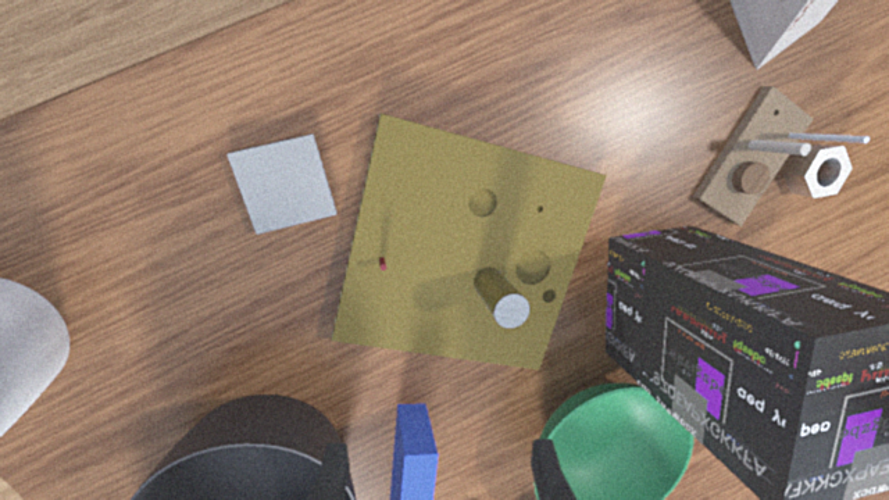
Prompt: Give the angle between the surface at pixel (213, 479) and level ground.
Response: 0 deg

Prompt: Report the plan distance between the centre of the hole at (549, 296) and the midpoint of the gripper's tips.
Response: 5.3 inches

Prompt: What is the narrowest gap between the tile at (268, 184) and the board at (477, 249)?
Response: 0.6 inches

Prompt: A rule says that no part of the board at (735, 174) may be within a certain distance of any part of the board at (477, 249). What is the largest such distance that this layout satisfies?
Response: 3.6 inches

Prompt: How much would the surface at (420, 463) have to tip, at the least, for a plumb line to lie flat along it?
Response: 89 deg

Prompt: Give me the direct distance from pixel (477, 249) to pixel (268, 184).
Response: 5.9 inches

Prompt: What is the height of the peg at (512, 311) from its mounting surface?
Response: 2.1 inches

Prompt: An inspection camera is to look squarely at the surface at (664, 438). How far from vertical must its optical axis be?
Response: 57 deg

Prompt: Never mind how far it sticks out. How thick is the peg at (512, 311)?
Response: 0.9 inches

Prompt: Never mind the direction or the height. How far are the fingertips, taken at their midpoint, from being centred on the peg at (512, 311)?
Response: 3.2 inches

